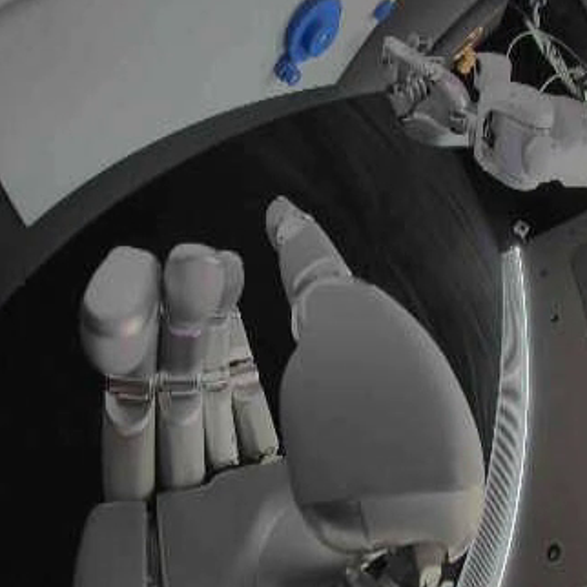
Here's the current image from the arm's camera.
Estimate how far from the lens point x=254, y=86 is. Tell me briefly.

218 mm from the camera.

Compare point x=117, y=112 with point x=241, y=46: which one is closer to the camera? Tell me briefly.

Point x=117, y=112 is closer to the camera.

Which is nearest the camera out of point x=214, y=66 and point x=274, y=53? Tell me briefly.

Point x=214, y=66, by the look of it.

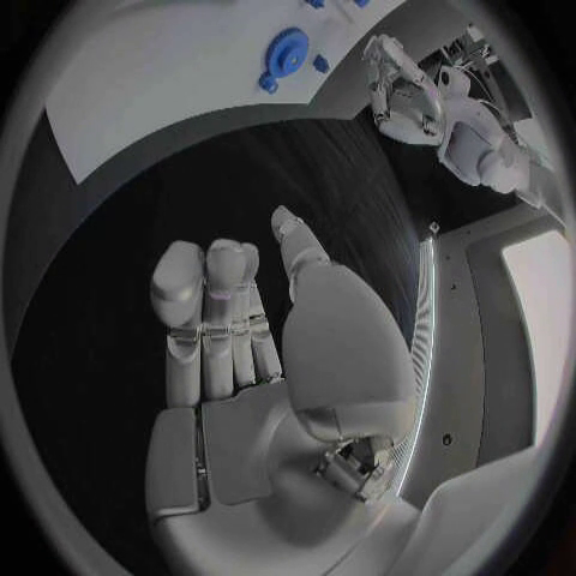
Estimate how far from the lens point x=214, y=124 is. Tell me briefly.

176 mm from the camera.

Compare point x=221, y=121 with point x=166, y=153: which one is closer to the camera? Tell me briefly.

Point x=166, y=153 is closer to the camera.

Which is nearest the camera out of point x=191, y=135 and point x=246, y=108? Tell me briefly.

Point x=191, y=135, by the look of it.

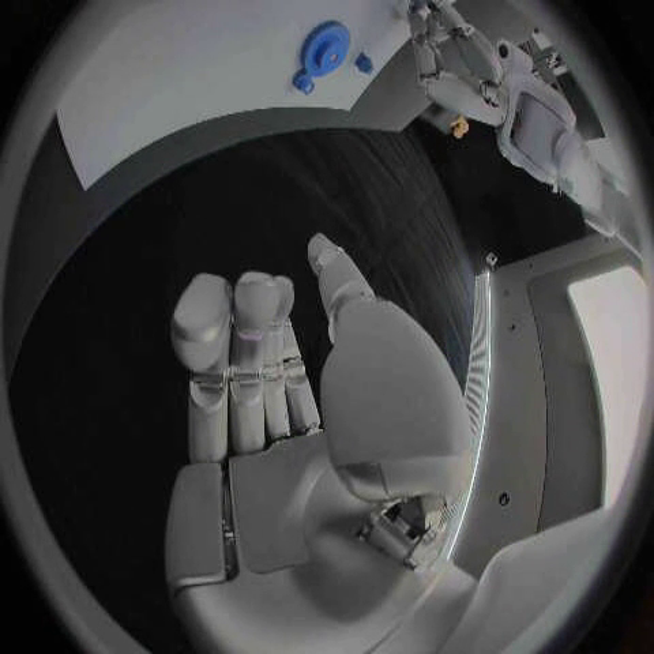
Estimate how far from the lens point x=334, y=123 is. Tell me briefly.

290 mm from the camera.

